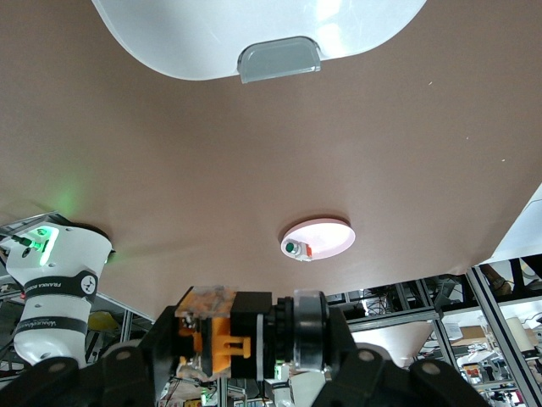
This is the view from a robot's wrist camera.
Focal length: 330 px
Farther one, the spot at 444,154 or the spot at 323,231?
spot at 323,231
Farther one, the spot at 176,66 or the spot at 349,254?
spot at 349,254
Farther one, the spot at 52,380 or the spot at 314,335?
spot at 314,335
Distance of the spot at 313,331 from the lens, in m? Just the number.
0.133
